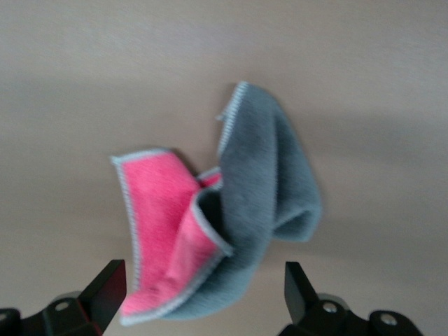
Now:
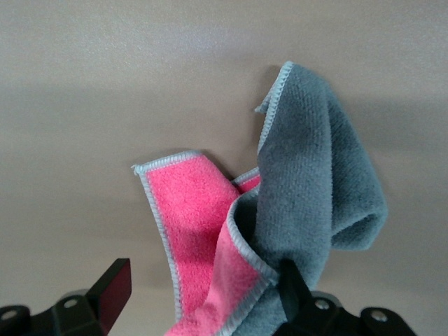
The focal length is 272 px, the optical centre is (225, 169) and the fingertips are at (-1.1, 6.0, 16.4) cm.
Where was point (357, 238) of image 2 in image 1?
[296, 230]
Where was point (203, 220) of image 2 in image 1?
[168, 208]
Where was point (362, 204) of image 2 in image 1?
[299, 202]
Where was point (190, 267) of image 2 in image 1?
[153, 248]
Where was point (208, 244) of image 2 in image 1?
[170, 229]
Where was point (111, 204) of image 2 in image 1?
[89, 189]
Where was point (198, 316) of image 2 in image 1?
[158, 285]
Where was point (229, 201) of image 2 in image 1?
[191, 193]
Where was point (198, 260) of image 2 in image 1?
[161, 242]
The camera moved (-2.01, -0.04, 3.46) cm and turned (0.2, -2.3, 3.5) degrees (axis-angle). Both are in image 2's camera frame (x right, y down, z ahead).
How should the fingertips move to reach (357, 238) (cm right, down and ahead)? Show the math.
Same point in image 1: (296, 230)
Lens distortion: small
With the camera's turn undone = (296, 230) rotated by (-0.2, 2.3, -3.5) degrees = (312, 227)
Parallax in x = 312 − 357 = -45 px
Pixels from centre = 312 − 225 = 87 px
Depth = (focal length × move right − pixels from centre × move ahead) ÷ parallax = (272 × (-2.01) − 87 × 3.46) ÷ (-45) = (-546.72 − 301.02) ÷ (-45) = -847.74 ÷ (-45) = 18.8 cm
Right of the camera = (x − centre x) × depth ÷ focal length = (357 − 225) × 18.8 ÷ 272 = 9.1 cm
Down from the camera = (y − centre y) × depth ÷ focal length = (238 − 169) × 18.8 ÷ 272 = 4.8 cm
From the fingertips = (right, down, depth) − fingertips = (9.1, 4.8, 18.8) − (-1.1, 6.0, 16.4) = (10.2, -1.2, 2.4) cm
If I closed now, would that point be between the fingertips? no
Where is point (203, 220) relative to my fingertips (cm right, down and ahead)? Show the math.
Same point in image 1: (168, 208)
Lens distortion: small
With the camera's turn undone = (168, 208) rotated by (-0.2, 2.3, -3.5) degrees = (182, 212)
Parallax in x = 182 − 203 = -21 px
Pixels from centre = 182 − 225 = -43 px
Depth = (focal length × move right − pixels from centre × move ahead) ÷ parallax = (272 × (-2.01) − (-43) × 3.46) ÷ (-21) = (-546.72 − (-148.78)) ÷ (-21) = -397.94 ÷ (-21) = 18.9 cm
Right of the camera = (x − centre x) × depth ÷ focal length = (203 − 225) × 18.9 ÷ 272 = -1.5 cm
Down from the camera = (y − centre y) × depth ÷ focal length = (220 − 169) × 18.9 ÷ 272 = 3.5 cm
From the fingertips = (right, down, depth) − fingertips = (-1.5, 3.5, 18.9) − (-1.1, 6.0, 16.4) = (-0.4, -2.5, 2.5) cm
If I closed now, would that point be between the fingertips? no
